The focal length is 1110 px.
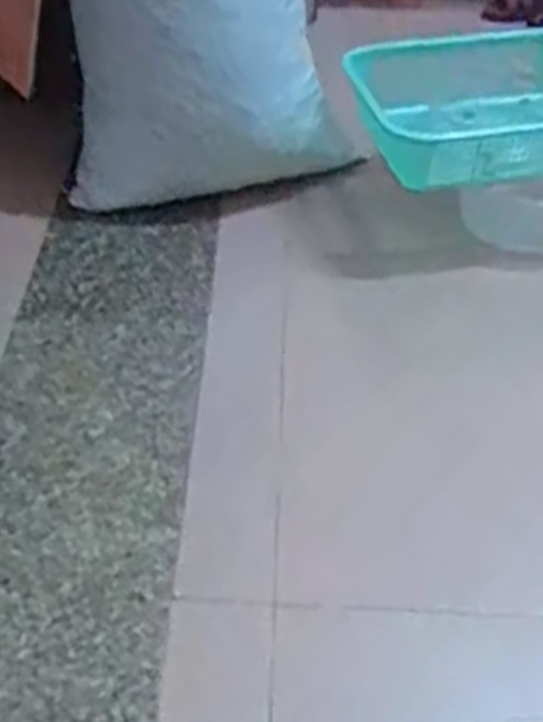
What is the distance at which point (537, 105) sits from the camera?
182.5 centimetres

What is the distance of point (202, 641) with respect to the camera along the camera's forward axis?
1.08m

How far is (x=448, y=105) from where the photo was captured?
1.78 metres

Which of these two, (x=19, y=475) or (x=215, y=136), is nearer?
(x=19, y=475)

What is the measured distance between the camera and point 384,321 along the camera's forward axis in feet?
5.11

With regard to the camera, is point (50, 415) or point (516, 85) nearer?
point (50, 415)

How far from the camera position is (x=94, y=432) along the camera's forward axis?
1342 mm

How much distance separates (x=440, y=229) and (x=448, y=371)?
0.21 meters

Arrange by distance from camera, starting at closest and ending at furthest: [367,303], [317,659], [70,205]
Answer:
[317,659], [367,303], [70,205]

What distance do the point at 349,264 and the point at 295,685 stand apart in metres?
0.73

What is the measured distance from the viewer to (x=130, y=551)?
118.9 centimetres

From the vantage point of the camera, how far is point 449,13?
9.269 ft

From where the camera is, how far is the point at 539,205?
160.5cm

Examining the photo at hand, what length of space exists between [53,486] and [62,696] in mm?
284

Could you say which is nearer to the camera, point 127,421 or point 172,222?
point 127,421

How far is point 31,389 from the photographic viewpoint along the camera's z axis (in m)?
1.40

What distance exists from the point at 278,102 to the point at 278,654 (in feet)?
3.05

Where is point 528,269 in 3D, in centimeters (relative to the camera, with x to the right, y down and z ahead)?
(36.6, -13.1, 158.6)

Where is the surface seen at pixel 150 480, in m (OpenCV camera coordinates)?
(-0.138, 0.136, 1.271)

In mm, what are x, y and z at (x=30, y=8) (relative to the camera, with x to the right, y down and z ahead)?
(-407, -594, 1869)

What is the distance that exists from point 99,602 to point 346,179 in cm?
87.0

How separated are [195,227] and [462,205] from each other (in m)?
0.40

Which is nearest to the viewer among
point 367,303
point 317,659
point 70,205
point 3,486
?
point 317,659
